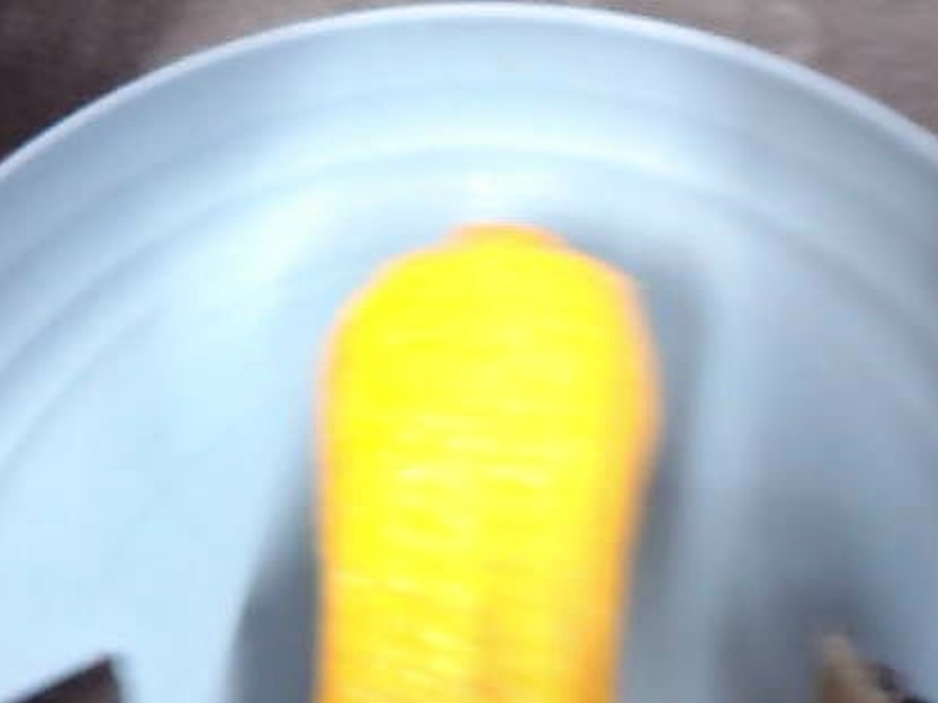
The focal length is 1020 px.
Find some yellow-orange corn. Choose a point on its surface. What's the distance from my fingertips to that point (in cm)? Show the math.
Where the fingertips would meet: pixel (478, 681), depth ≈ 13.4 cm
Yellow-orange corn: pixel (489, 403), depth ≈ 11.5 cm
Forward = object depth - fingertip depth = 11.5 - 13.4 = -1.9 cm
Right of the fingertips ≈ 0.1 cm
Down from the fingertips ≈ -3.5 cm
Total distance = sqrt(forward^2 + right^2 + down^2) = sqrt((-1.9)^2 + 0.1^2 + (-3.5)^2) = 4.0 cm
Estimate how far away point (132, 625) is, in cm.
15.6
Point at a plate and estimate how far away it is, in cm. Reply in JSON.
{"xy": [37, 466], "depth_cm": 16.0}
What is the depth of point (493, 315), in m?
0.118
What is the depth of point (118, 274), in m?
0.157
